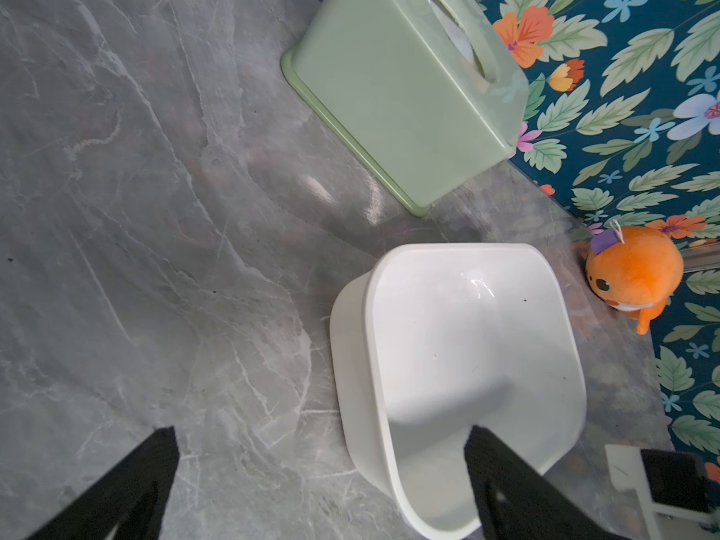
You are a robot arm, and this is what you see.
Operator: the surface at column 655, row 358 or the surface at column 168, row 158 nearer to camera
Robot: the surface at column 168, row 158
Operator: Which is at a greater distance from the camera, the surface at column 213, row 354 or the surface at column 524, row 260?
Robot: the surface at column 524, row 260
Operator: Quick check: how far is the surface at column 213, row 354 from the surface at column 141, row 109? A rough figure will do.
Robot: 0.16m
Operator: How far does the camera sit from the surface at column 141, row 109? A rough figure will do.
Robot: 0.18m
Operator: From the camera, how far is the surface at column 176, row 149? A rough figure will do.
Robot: 0.19m
